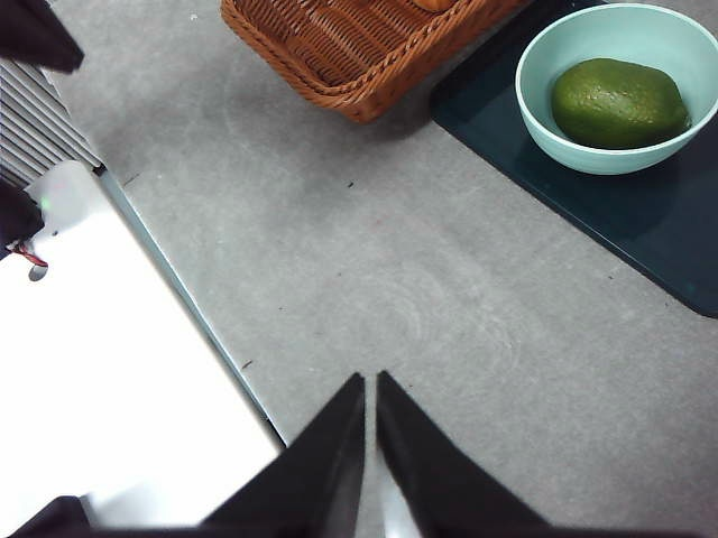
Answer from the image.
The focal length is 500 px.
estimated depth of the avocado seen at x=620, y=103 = 30.8 cm
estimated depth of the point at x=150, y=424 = 35.7 cm
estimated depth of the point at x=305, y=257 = 38.5 cm
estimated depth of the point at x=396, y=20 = 45.3 cm
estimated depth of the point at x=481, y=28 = 41.9 cm
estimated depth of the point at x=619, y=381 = 29.6 cm
